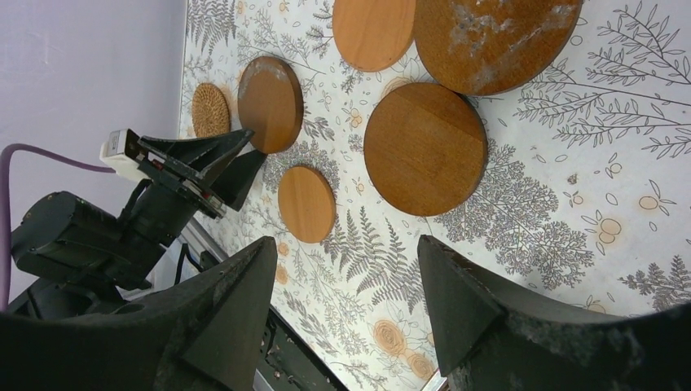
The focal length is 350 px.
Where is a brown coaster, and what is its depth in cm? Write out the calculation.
Pixel: (425, 138)
Edge pixels: (395, 207), (452, 93)
Size in pixels = sqrt((452 - 395)^2 + (207 - 93)^2) = 127 px
Physical size ≈ 10.7 cm
Distance = focal length * physical size / size in pixels = 350 * 10.7 / 127 = 29.5 cm
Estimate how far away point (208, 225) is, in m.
0.58
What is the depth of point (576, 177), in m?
0.23
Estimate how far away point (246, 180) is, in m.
0.43
